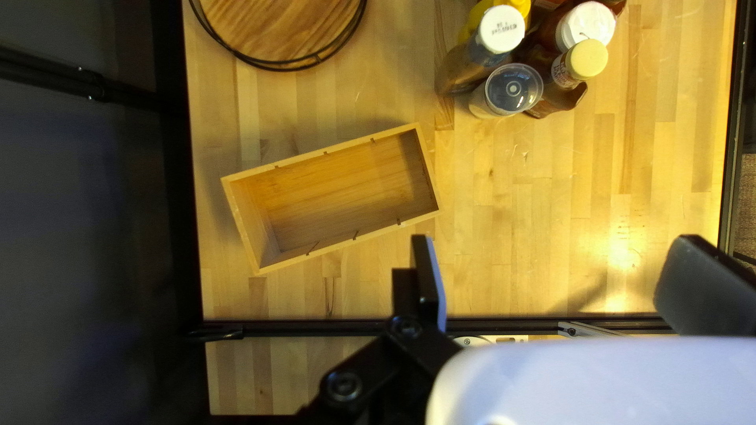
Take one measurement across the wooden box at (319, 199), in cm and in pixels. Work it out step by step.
Actual size ≈ 26.7 cm
Edges: (238, 228), (426, 163)
Size in the image = sqrt((426 - 238)^2 + (228 - 163)^2) = 199 px
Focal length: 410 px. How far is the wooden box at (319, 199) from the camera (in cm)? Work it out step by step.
Depth = focal length * actual size / size in the image = 410 * 26.7 / 199 = 55.0 cm
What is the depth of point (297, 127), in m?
0.60
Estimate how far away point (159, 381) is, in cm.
74.4
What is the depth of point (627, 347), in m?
0.08
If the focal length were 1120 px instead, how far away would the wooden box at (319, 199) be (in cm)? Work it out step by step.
Depth = focal length * actual size / size in the image = 1120 * 26.7 / 199 = 150.3 cm
